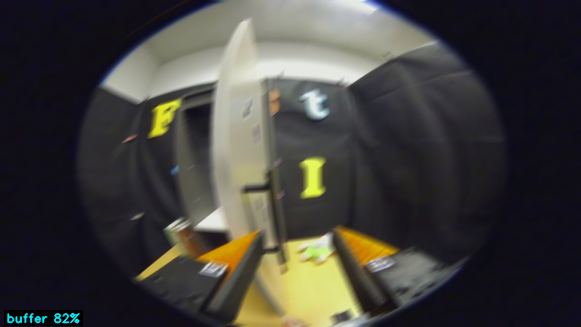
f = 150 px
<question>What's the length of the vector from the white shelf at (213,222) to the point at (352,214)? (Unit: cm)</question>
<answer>95.5</answer>
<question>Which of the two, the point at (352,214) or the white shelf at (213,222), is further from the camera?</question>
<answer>point at (352,214)</answer>
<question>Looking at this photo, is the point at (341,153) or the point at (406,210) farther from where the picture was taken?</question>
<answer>point at (341,153)</answer>
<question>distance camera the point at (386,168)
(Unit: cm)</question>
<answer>80.8</answer>
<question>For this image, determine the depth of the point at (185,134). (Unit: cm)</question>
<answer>47.4</answer>
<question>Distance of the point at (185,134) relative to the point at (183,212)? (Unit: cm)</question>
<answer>67.1</answer>
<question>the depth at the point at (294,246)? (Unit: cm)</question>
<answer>75.6</answer>
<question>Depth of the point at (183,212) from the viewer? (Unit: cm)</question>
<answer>77.7</answer>
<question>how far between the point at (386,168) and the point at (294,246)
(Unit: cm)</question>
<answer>78.2</answer>
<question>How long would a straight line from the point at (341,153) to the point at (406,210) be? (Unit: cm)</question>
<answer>63.4</answer>
